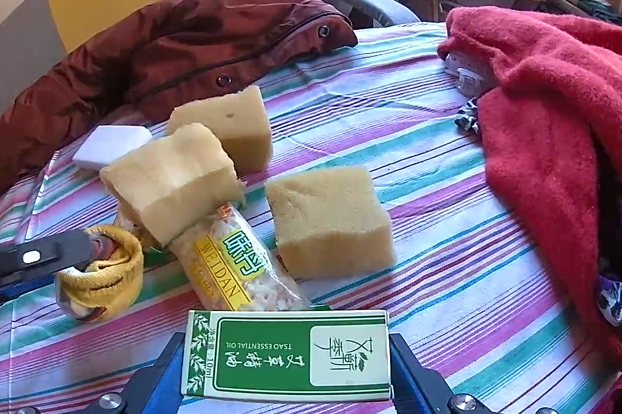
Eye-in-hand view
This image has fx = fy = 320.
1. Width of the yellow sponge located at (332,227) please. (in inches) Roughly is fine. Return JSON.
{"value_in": 2}
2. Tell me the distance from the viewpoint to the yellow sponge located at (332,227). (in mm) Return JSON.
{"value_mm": 158}
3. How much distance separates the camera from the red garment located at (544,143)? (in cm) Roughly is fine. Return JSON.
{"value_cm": 15}
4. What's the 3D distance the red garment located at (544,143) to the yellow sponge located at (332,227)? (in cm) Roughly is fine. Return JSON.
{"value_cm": 16}
